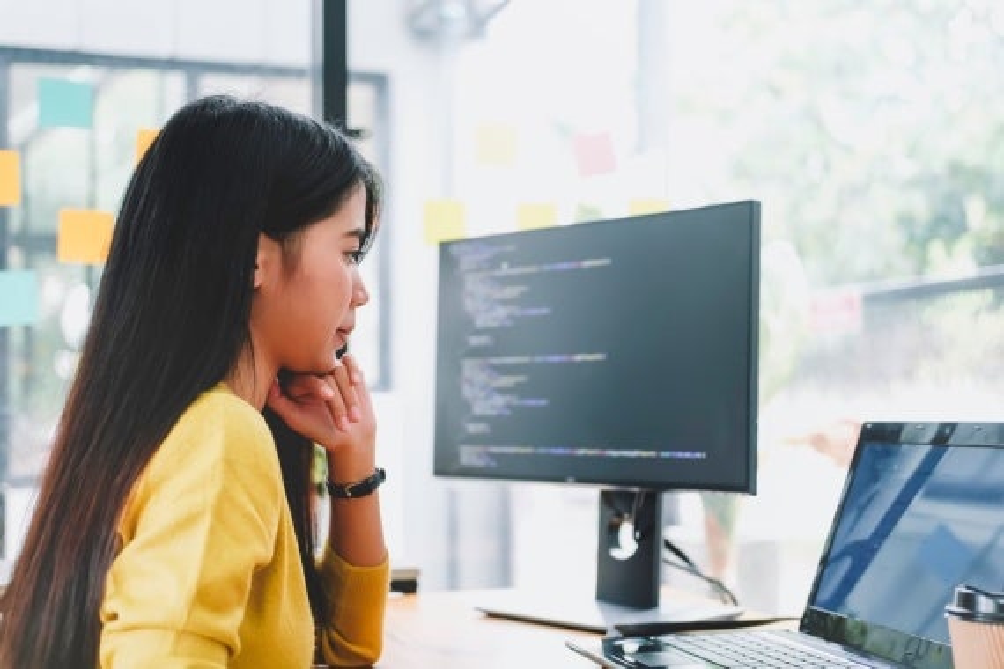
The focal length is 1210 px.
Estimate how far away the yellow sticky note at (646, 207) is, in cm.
220.1
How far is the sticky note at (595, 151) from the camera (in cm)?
222.1
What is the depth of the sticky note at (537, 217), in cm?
219.7
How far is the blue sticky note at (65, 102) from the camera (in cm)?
194.0
